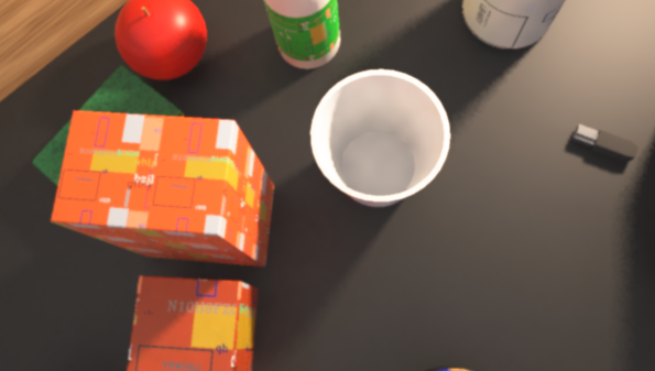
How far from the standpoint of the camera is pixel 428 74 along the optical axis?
1.671 feet

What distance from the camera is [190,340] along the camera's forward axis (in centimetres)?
40.1

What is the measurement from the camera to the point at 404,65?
0.512 metres

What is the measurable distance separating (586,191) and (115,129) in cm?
34.5

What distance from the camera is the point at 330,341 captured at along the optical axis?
46.6 cm

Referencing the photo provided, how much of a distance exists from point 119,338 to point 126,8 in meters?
0.253

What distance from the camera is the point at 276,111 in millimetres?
510

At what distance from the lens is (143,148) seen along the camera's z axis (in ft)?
1.121

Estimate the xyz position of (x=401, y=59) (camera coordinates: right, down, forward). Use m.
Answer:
(0.061, -0.104, 0.514)

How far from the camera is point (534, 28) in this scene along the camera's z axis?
1.553 feet

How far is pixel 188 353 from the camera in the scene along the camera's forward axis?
39.9 centimetres

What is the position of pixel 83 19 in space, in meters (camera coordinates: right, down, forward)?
(-0.315, -0.214, 0.788)

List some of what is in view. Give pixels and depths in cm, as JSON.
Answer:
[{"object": "box", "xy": [165, 187], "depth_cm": 33.6}, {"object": "plug", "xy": [606, 143], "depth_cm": 47.5}]
